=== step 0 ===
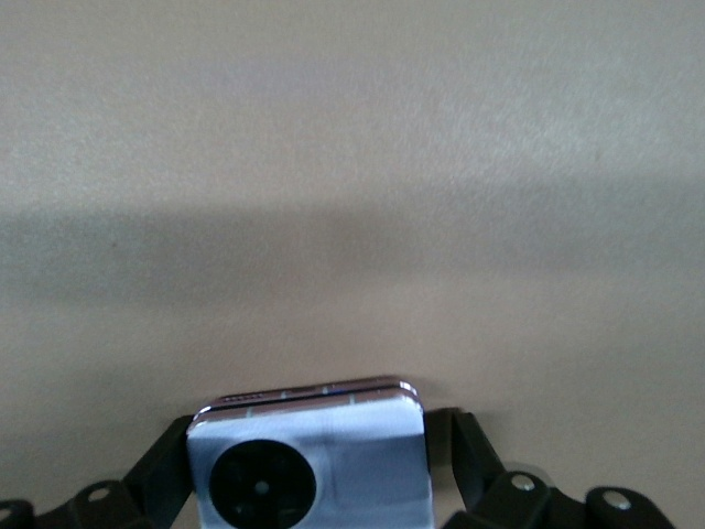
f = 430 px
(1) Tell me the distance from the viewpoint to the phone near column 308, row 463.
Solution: Approx. 12.6 centimetres
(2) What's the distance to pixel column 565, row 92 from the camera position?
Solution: Approx. 13.0 centimetres
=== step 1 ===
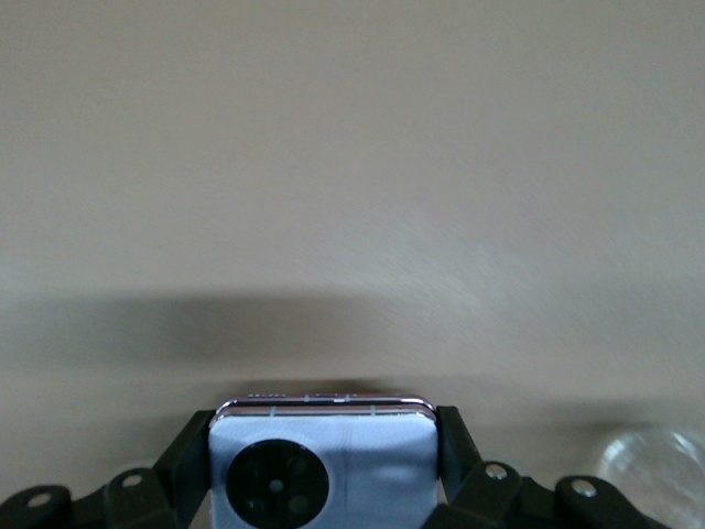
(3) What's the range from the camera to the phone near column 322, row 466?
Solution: Approx. 13.6 centimetres
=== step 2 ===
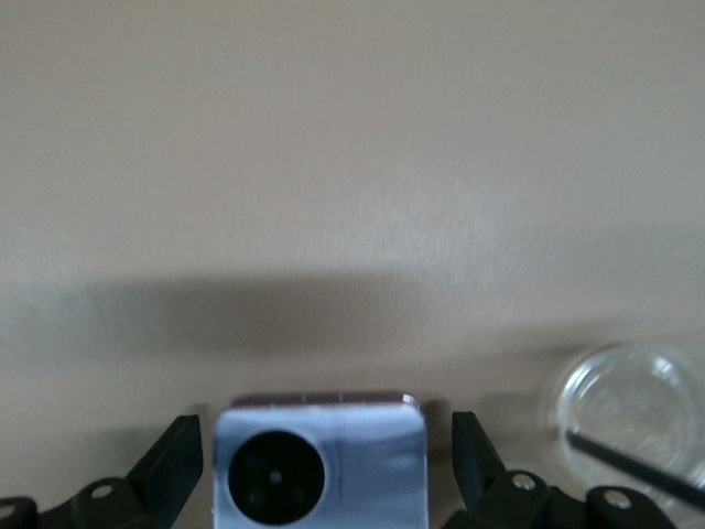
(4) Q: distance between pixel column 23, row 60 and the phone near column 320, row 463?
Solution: Approx. 18.9 centimetres
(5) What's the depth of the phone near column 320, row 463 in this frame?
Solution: Approx. 14.4 centimetres
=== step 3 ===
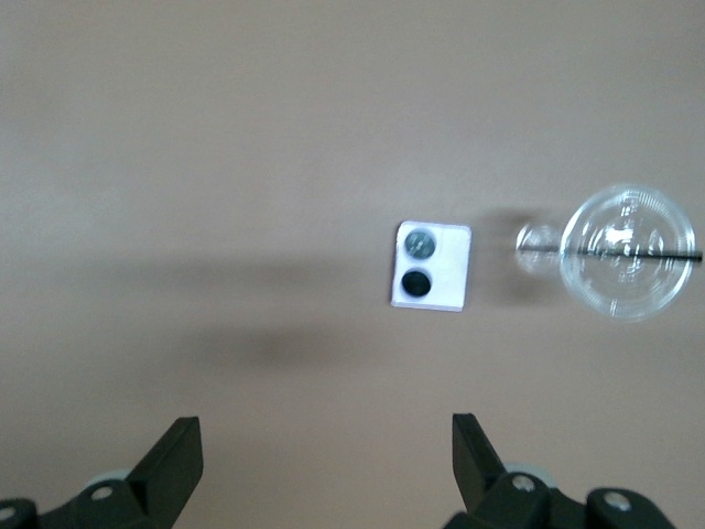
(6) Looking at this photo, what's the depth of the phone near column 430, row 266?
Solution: Approx. 44.7 centimetres
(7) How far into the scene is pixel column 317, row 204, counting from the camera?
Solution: Approx. 44.6 centimetres
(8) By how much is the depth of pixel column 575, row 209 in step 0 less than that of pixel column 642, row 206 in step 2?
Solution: 3.4 centimetres
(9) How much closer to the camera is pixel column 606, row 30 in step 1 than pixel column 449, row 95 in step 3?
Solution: 22.4 centimetres
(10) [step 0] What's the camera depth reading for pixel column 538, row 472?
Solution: Approx. 14.9 centimetres
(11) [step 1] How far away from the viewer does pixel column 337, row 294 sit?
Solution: Approx. 19.2 centimetres
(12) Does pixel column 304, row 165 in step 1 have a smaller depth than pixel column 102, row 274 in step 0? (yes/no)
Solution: No
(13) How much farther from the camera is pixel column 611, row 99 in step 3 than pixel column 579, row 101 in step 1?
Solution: 22.7 centimetres
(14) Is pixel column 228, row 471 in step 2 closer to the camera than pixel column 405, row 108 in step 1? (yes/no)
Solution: Yes
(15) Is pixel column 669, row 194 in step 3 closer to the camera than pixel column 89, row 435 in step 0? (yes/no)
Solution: No
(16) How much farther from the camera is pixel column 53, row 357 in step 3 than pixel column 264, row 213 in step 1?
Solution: 26.4 centimetres
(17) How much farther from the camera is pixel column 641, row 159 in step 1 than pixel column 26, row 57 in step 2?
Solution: 4.2 centimetres
